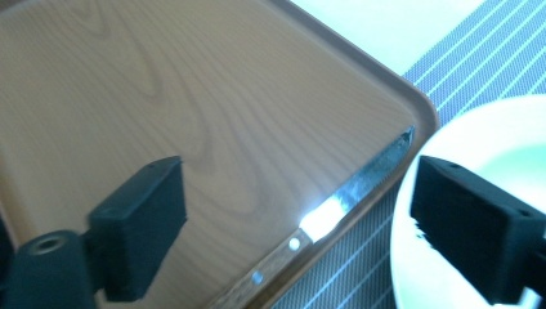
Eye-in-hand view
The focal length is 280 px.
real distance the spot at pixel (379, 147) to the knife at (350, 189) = 38 mm
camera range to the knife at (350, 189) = 180 mm
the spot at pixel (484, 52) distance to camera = 228 mm
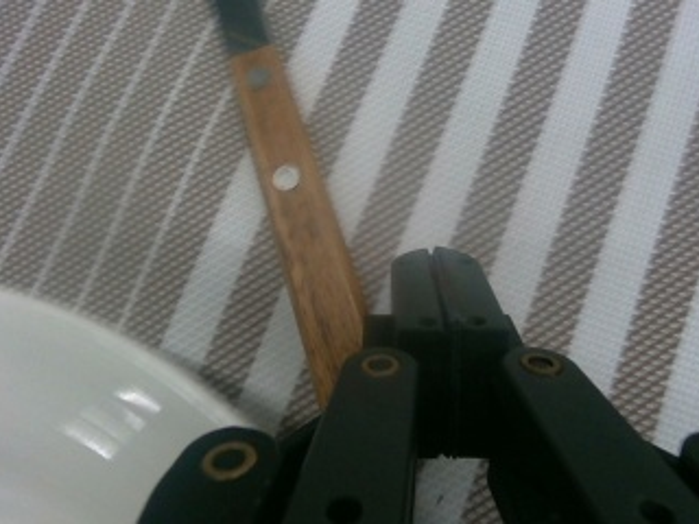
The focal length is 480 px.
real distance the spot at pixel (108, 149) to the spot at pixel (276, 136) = 47 mm
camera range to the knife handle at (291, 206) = 108 mm
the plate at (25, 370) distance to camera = 87 mm
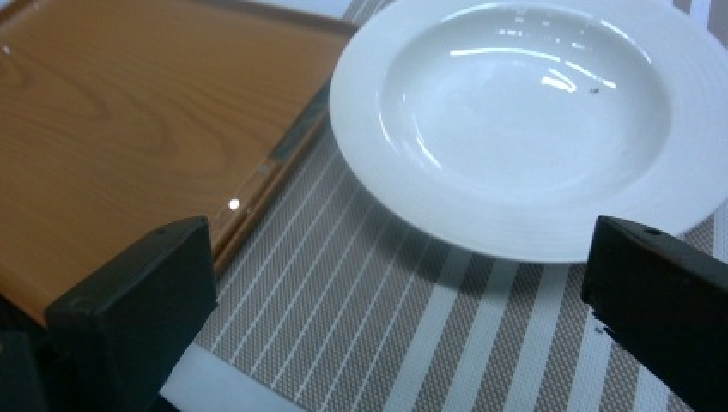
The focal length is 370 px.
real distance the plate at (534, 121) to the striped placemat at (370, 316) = 148 mm
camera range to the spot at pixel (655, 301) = 72 mm
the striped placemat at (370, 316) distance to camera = 183 mm
